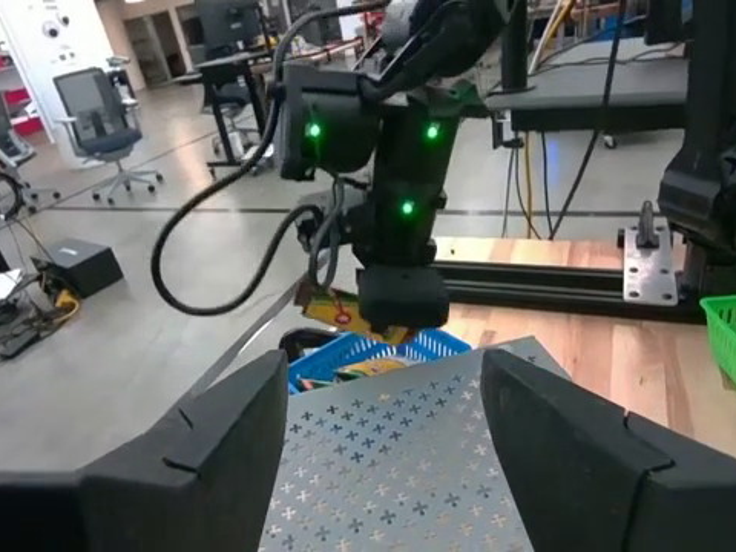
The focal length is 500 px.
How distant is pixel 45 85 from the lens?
5043 millimetres

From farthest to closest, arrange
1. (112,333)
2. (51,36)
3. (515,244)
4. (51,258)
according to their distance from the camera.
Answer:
(51,36) > (51,258) > (112,333) > (515,244)

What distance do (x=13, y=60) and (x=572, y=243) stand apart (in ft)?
20.94

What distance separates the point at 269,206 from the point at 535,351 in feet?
11.74

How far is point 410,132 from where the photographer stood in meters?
0.34

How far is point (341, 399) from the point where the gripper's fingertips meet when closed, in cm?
20.4

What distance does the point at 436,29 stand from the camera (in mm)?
305

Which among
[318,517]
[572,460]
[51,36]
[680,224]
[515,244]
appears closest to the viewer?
[572,460]

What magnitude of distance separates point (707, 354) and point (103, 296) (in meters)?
3.08

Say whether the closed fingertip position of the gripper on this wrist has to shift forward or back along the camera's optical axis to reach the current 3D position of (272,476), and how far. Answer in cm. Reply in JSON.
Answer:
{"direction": "back", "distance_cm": 2.0}

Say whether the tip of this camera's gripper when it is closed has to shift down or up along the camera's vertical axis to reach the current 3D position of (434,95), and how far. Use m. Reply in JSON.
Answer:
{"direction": "up", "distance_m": 0.140}

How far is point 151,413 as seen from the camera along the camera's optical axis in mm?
1915

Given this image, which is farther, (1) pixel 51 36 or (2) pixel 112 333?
(1) pixel 51 36

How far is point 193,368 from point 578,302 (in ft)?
6.17

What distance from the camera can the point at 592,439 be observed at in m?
0.07

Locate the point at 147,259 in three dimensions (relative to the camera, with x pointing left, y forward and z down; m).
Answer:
(1.476, 3.253, -0.108)

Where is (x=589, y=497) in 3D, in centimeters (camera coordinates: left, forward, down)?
(-3.1, 7.0, 3.1)

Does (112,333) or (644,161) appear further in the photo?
(644,161)

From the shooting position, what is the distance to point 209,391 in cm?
8.0

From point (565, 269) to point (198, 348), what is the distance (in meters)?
1.95

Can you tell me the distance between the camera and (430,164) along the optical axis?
1.164 ft

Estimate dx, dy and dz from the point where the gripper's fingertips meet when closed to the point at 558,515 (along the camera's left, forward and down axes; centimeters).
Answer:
(-2.5, -3.1, 1.7)

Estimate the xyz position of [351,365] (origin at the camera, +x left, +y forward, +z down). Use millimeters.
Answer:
(16, 478, 86)

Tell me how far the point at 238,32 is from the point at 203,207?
166.3 centimetres

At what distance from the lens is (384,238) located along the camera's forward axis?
0.37m

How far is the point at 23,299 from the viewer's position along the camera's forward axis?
2.93m

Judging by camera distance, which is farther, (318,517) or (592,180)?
(592,180)
